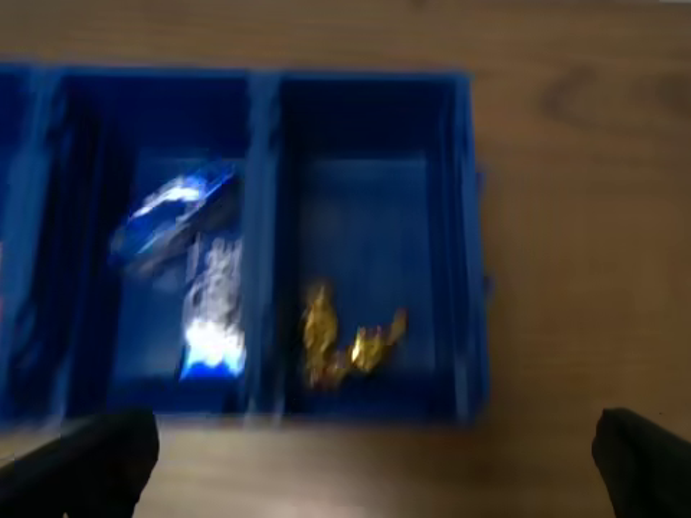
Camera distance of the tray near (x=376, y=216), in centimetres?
29cm
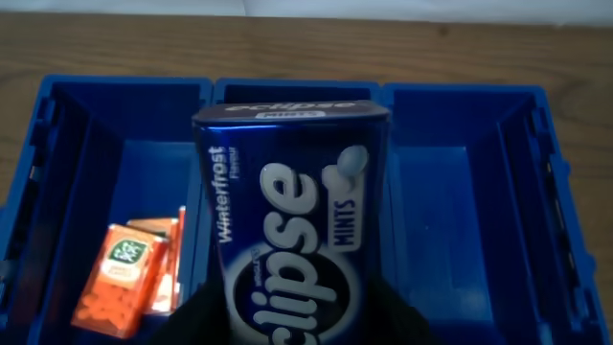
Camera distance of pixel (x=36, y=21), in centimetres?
29cm
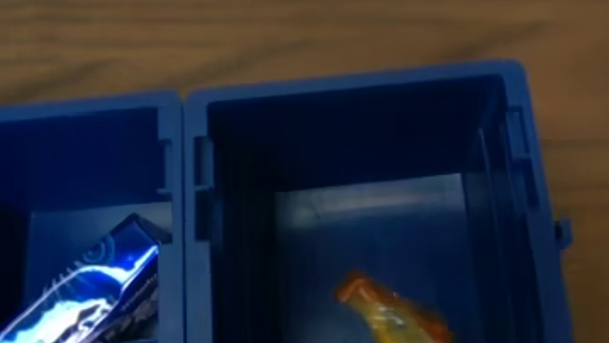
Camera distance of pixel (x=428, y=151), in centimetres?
21cm
